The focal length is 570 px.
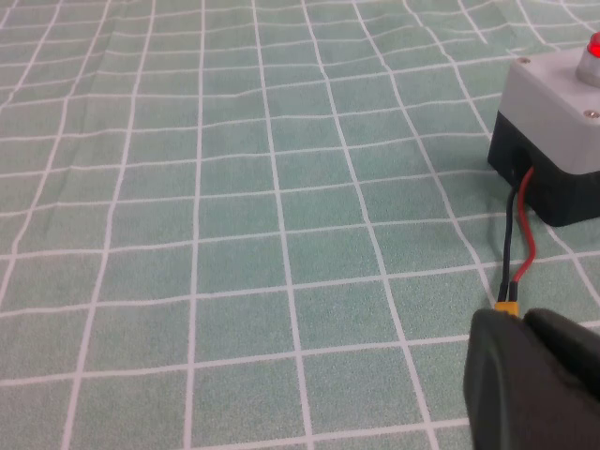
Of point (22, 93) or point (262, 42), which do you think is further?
point (262, 42)

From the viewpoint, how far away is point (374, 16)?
524mm

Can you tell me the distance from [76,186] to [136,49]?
0.19 m

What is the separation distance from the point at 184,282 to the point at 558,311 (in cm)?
18.1

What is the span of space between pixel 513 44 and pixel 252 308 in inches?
13.34

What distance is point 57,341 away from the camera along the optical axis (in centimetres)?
26.8

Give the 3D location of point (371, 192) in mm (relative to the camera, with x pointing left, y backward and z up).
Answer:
(-46, -337, 23)

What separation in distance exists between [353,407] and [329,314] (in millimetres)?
49

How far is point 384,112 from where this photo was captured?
1.314 feet

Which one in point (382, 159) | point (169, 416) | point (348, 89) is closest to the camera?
point (169, 416)

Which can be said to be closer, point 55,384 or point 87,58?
point 55,384

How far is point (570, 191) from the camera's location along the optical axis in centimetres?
29.3

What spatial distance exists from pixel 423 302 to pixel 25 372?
0.18 meters

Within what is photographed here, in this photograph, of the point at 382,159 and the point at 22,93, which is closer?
the point at 382,159

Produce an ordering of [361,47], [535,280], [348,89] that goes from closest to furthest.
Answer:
[535,280] < [348,89] < [361,47]

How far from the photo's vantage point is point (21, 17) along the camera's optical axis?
0.56 meters

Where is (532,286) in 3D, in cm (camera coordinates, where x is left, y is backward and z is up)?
(-11.5, -27.8, -2.6)

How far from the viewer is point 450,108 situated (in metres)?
0.40

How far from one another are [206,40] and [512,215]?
0.32 m

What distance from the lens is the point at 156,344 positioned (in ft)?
0.87

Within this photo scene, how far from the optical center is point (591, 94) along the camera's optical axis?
28.2cm

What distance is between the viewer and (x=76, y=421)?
238 mm

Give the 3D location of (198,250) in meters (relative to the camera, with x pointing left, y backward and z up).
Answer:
(0.052, -0.308, -0.010)
